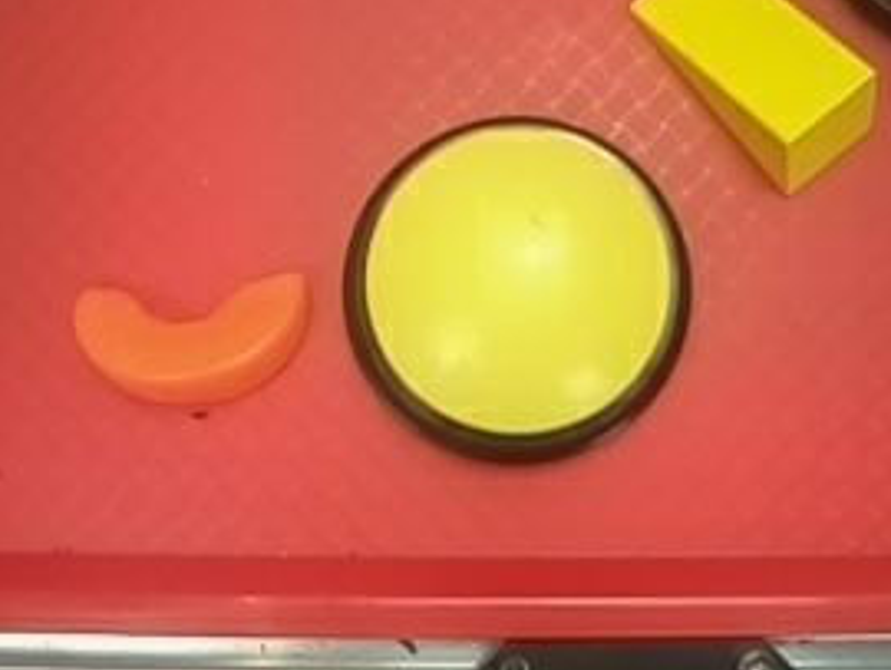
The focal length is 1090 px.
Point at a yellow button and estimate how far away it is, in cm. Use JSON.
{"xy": [519, 295], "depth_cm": 24.7}
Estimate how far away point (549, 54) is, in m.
0.286
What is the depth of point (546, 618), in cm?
26.7
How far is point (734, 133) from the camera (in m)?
0.284
